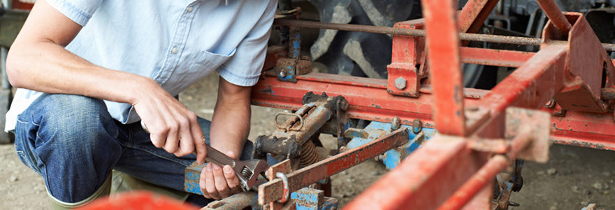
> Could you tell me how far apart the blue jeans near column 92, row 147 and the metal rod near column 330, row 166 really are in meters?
0.5
